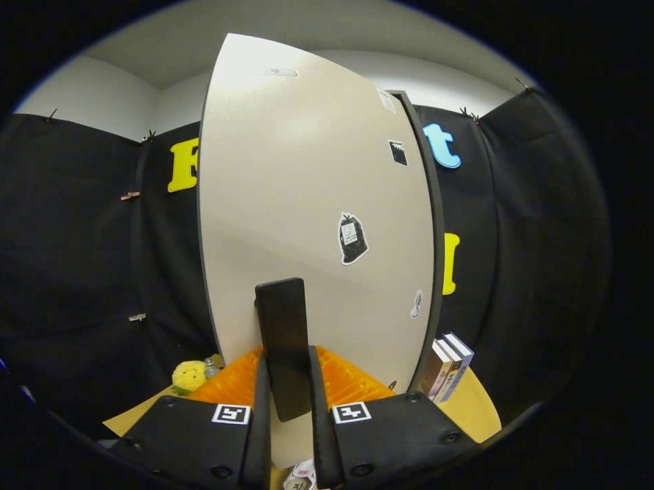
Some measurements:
Measured from the camera, the yellow plush toy seen at (189, 375) is 49.8 centimeters away.
From the viewpoint of this photo, pixel (214, 399) is 6.7 centimeters away.
Of pixel (130, 300) and pixel (363, 397), the one farther from the camera is pixel (130, 300).
Measured from the camera, pixel (156, 287) is 76.2 centimeters away.
